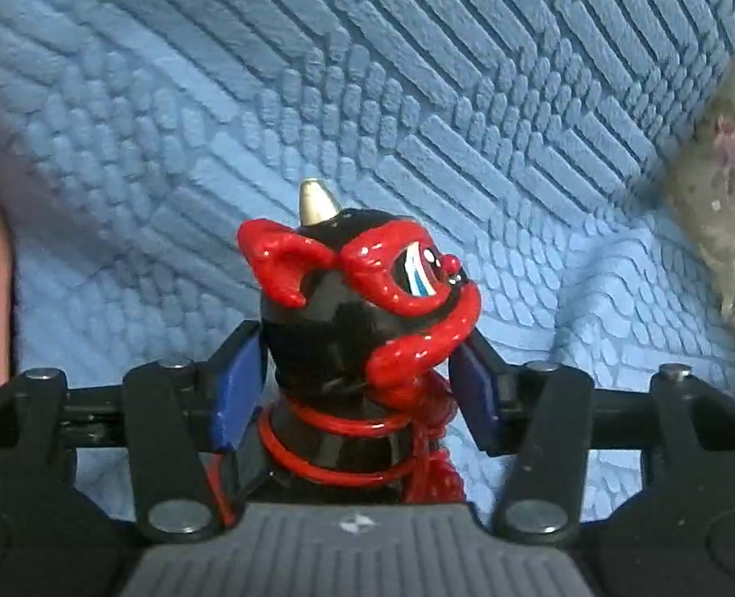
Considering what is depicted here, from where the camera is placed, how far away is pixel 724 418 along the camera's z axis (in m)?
0.084

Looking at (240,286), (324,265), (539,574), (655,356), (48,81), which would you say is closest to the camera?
(539,574)

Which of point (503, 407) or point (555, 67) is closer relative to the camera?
point (503, 407)

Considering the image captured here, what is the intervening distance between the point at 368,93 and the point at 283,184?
0.167 ft

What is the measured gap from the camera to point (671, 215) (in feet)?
1.075

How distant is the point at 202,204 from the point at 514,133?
0.140m

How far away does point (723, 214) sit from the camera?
0.986 feet

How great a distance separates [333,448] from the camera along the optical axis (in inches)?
5.48

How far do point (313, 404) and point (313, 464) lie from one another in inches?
0.59

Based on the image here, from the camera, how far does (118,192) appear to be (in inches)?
8.68

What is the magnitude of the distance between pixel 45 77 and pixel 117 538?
0.550 feet

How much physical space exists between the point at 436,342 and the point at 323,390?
0.091ft

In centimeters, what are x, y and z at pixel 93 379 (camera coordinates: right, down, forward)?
(-10.6, 3.5, 22.0)

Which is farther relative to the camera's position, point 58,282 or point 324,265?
point 58,282

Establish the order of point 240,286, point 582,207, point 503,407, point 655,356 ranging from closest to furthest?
point 503,407
point 240,286
point 655,356
point 582,207

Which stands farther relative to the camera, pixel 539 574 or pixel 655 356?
pixel 655 356

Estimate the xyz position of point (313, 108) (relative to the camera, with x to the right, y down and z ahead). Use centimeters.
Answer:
(-2.1, -7.2, 22.2)

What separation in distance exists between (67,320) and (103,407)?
15.3cm

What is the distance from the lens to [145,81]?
191mm

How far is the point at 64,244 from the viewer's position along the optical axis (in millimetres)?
222

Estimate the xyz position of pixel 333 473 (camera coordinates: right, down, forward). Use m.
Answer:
(-0.008, 0.041, 0.138)

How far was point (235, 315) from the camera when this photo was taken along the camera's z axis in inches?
9.79

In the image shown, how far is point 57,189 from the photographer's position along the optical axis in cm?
20.5
